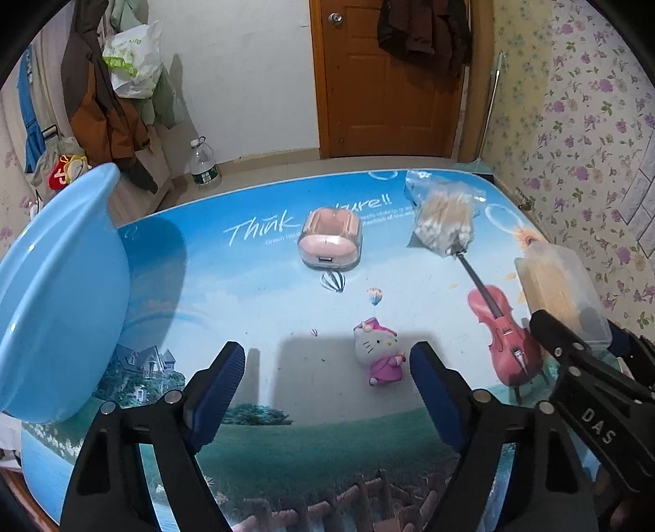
Input: The pink case — how wide is it in reality? Report lengths in cm. No need to be exact.
Output: Around 4 centimetres
